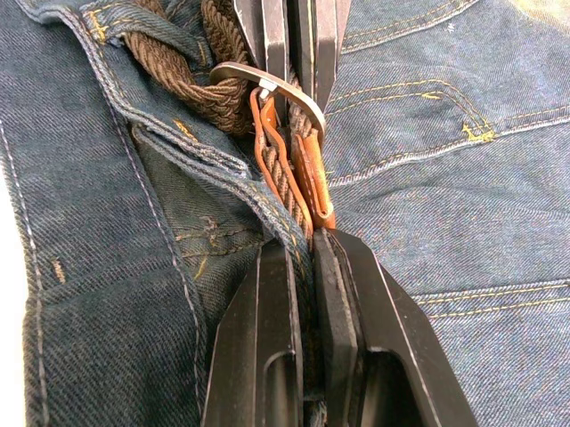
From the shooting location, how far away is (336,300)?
6.6cm

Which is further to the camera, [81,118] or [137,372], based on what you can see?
[81,118]

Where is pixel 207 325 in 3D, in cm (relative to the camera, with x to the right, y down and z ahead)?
(-2.0, 3.0, 9.1)

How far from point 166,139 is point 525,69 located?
0.231 metres

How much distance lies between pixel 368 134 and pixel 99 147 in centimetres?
11.1

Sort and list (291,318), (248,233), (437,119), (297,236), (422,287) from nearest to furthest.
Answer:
(291,318)
(297,236)
(248,233)
(422,287)
(437,119)

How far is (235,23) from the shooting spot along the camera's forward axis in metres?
0.110

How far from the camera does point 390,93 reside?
18.1 cm

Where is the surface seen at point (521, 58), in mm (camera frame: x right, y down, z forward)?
(151, -98, 224)

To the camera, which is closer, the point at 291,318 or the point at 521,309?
the point at 291,318

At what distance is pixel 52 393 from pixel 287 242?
0.060 m

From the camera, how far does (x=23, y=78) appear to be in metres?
0.118

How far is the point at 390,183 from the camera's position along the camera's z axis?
155 mm

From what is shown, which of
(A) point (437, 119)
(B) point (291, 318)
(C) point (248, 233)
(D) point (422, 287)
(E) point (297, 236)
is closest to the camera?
(B) point (291, 318)

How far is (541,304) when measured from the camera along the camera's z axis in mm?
155

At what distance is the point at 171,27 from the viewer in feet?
0.409

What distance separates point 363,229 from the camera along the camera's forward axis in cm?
14.1

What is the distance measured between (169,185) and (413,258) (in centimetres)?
9.9

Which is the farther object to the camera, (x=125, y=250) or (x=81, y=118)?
(x=81, y=118)

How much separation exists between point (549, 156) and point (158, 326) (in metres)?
0.217

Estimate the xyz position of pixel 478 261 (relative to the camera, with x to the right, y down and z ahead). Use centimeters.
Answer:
(8.5, 2.3, 15.4)

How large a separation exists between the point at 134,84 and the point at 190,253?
0.056 metres

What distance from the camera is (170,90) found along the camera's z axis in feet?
0.361
